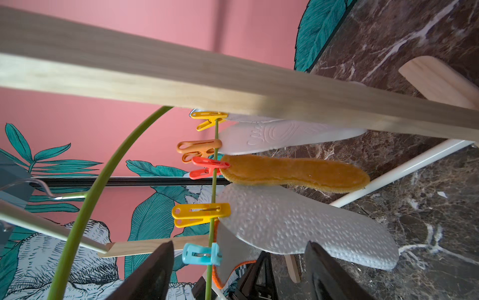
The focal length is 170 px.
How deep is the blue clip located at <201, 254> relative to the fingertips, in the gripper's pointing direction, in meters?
0.039 m.
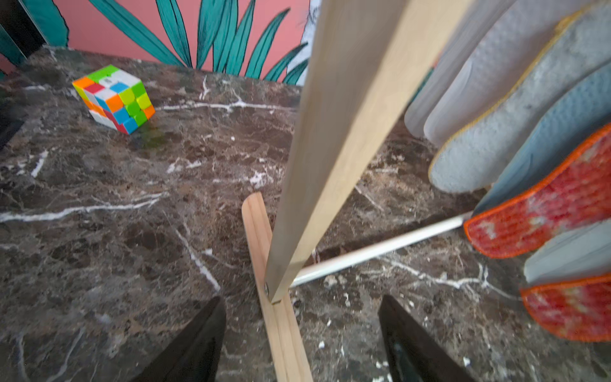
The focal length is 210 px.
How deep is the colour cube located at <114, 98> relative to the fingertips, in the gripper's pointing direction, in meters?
0.230 m.
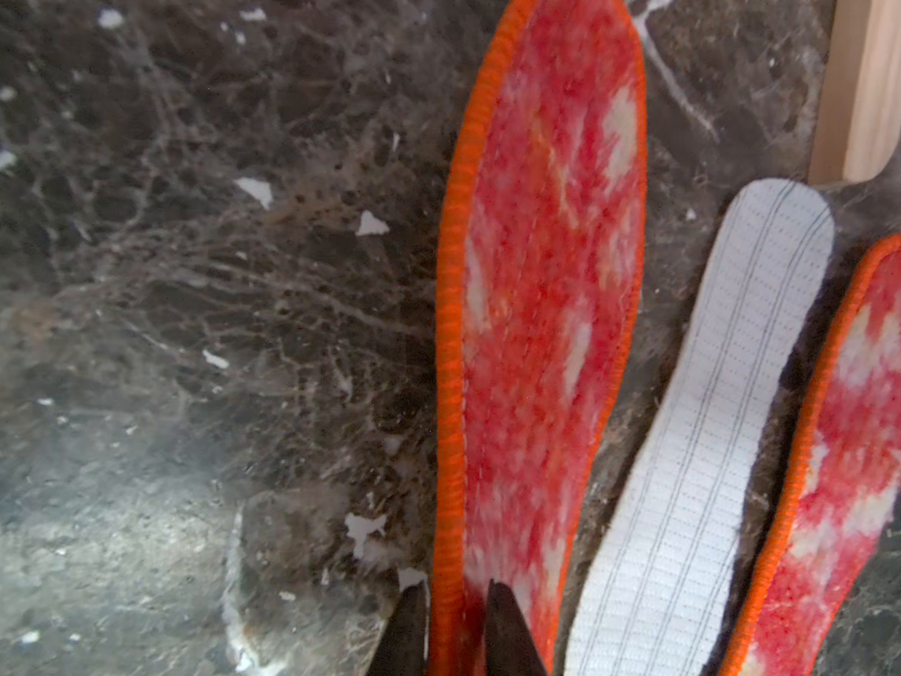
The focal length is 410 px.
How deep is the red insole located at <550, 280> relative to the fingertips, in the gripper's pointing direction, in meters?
0.052 m.
